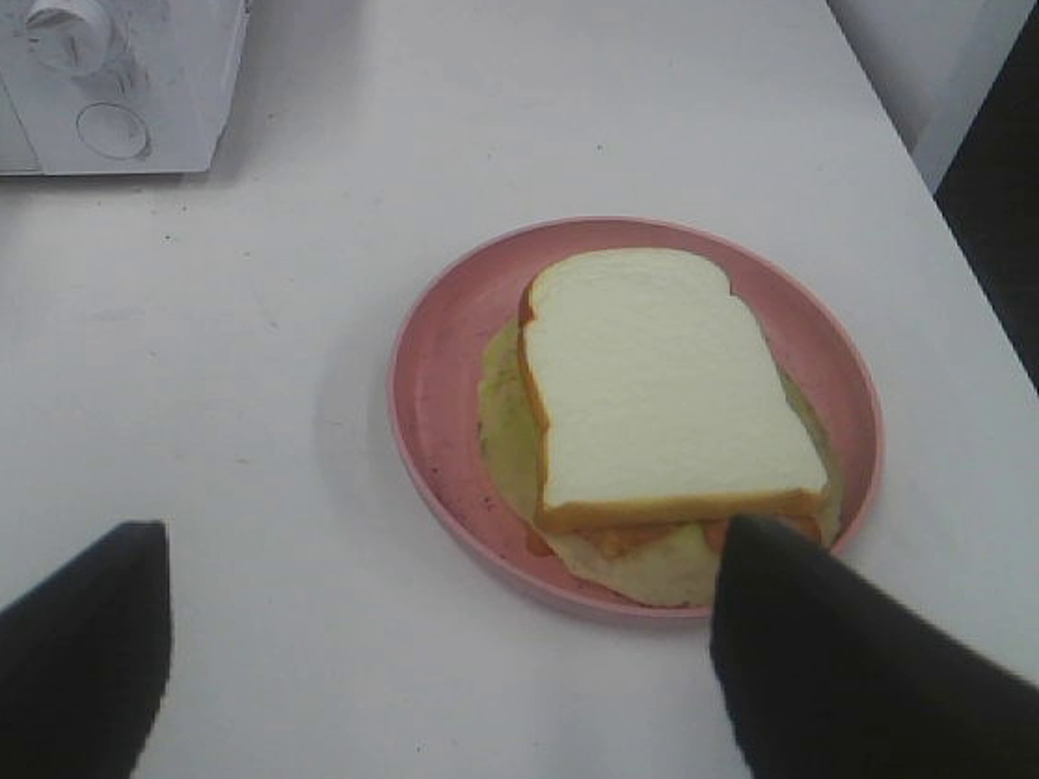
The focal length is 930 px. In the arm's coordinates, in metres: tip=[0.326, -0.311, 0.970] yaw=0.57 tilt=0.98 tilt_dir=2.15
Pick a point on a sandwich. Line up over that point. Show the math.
Sandwich: at (661, 414)
Spot straight below the gripper: below the image
Offset right in the image ≈ 0.091 m
Offset up in the image ≈ 0.145 m
Image right, in the arm's axes = (cos(yaw), sin(yaw)) = (cos(0.57), sin(0.57)) = (0.842, 0.540)
Image up, in the arm's axes = (-sin(yaw), cos(yaw)) = (-0.540, 0.842)
Move = offset right * image right + offset up * image up = 0.091 * (0.842, 0.540) + 0.145 * (-0.540, 0.842) = (-0.002, 0.171) m
Goal = tip + move = (0.326, -0.311) + (-0.002, 0.171) = (0.324, -0.140) m
Length of the move = sqrt((-0.002)^2 + 0.171^2) = 0.171 m
Already lined up (within 0.02 m)? 0.171 >= 0.02, so no
